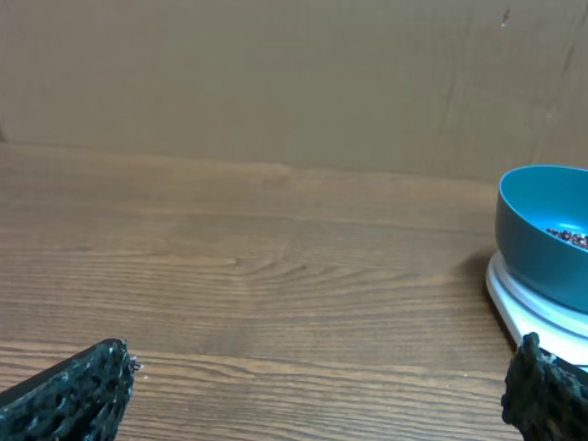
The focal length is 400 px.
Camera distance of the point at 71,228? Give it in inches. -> 17.4 inches
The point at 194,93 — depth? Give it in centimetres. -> 58.1 centimetres
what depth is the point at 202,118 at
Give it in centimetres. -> 59.7 centimetres
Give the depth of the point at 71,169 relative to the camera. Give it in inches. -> 22.5 inches
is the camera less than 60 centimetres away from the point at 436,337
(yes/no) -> Yes
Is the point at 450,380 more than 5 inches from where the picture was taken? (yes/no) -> Yes
